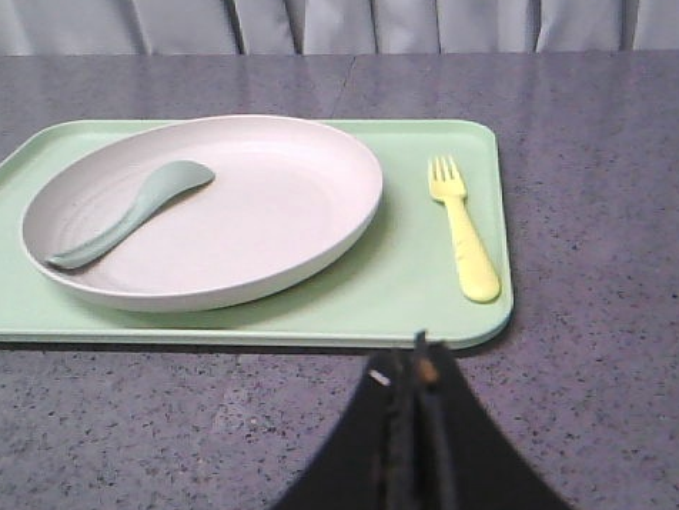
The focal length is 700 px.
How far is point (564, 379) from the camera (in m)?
0.343
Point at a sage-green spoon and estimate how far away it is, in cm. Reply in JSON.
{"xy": [176, 177], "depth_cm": 49.2}
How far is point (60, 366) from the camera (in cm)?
36.5
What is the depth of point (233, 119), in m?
0.546
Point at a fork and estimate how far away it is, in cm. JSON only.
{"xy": [480, 282], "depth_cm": 39.6}
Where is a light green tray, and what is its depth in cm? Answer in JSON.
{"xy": [391, 289], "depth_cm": 40.5}
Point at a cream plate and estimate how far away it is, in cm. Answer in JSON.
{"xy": [293, 196], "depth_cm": 49.9}
